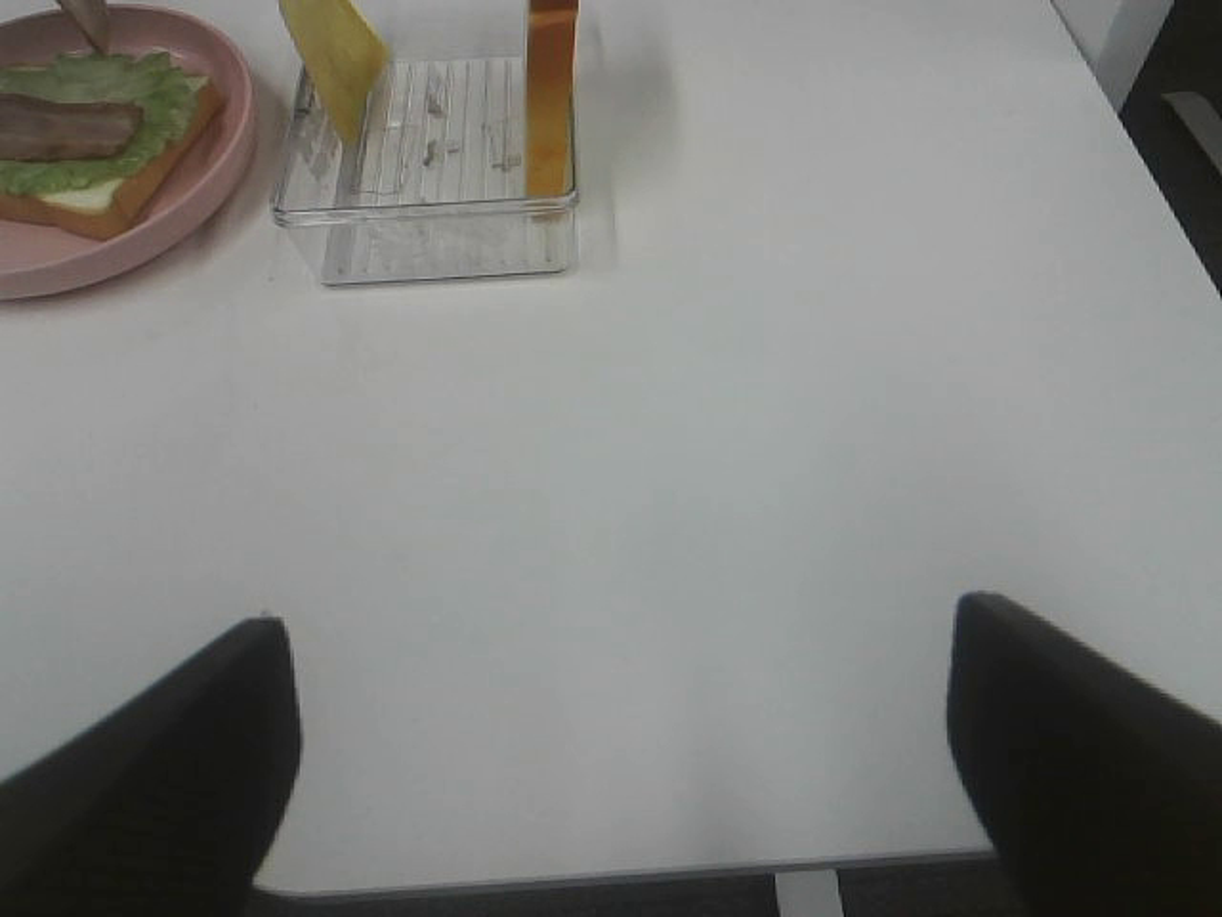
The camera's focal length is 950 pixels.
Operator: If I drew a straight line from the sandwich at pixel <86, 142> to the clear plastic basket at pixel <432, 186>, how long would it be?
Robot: roughly 0.162 meters
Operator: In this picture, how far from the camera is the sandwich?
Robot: Roughly 0.459 meters from the viewpoint.
